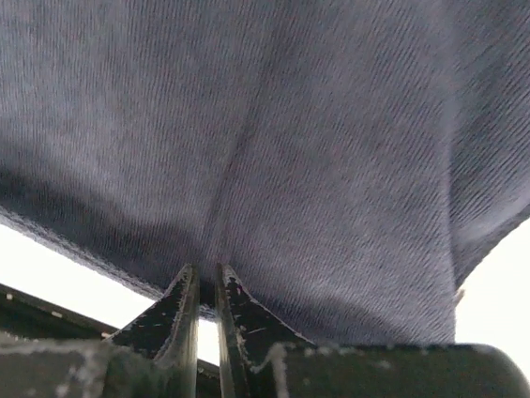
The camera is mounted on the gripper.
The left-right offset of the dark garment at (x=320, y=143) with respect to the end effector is 35 millimeters to the right.
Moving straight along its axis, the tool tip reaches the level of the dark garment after 17 millimeters.
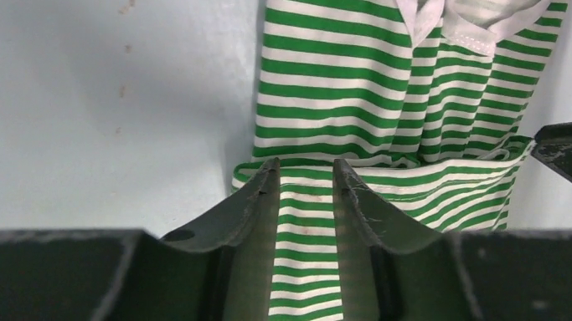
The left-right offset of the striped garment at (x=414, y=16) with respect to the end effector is 49 millimeters to the right.
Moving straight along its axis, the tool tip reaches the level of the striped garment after 58 millimeters.
